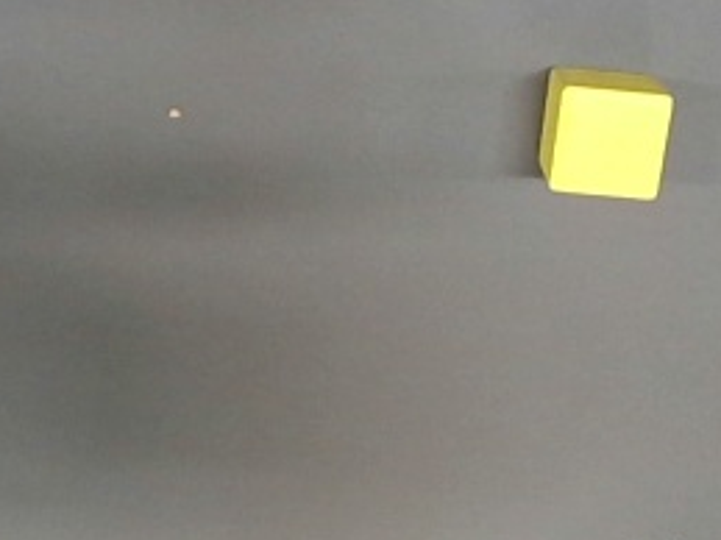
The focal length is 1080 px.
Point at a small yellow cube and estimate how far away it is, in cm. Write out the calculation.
Position in the image: (608, 118)
Edges: (545, 128), (667, 139)
Size in pixels = √((667 - 545)² + (139 - 128)²) = 122 px
Physical size ≈ 5.4 cm
Depth = focal length × physical size / size in pixels = 1080 × 5.4 / 122 = 47.8 cm
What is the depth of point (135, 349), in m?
0.576
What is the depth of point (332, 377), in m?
0.575
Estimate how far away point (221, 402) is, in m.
0.583
